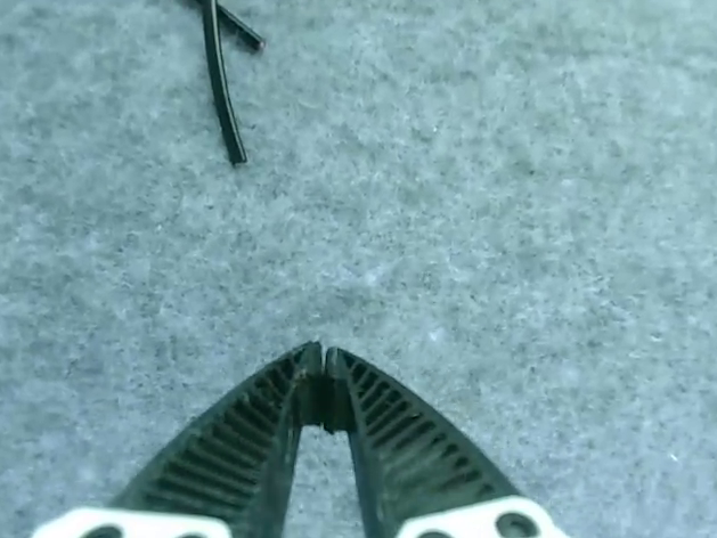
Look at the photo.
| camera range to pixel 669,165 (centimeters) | 15 |
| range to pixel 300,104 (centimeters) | 14 |
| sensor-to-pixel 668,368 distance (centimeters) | 14 |
